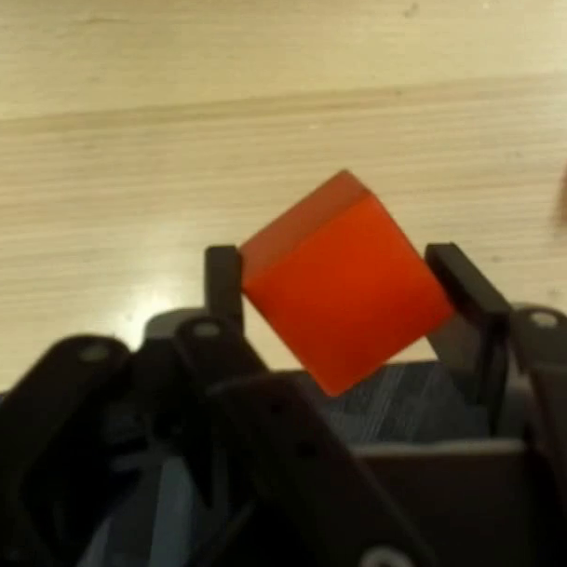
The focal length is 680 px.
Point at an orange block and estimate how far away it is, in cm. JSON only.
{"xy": [338, 282], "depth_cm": 14.6}
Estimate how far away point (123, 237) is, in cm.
30.2
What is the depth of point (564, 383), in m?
0.098
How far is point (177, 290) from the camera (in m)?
0.311
